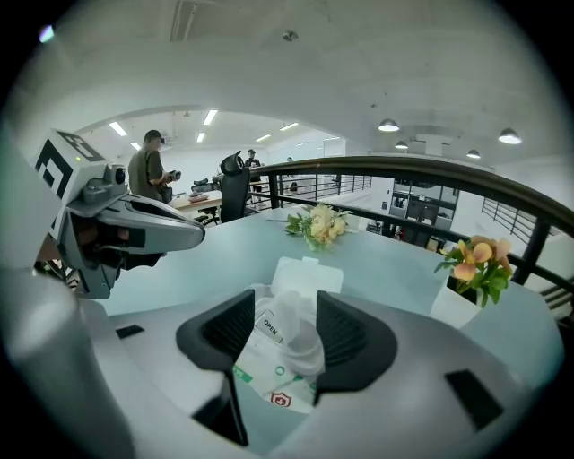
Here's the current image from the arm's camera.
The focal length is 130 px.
1. How far away does pixel (317,118) sit from the point where this was shot? Reply in plain English.
Roughly 276.4 centimeters from the viewpoint.
2. Does the photo show a crumpled white wipe? (yes/no)
Yes
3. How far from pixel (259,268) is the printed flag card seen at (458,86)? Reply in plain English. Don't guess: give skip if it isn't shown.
skip
4. Range to pixel (307,172)? Reply in plain English.
Roughly 68.4 centimeters from the viewpoint.
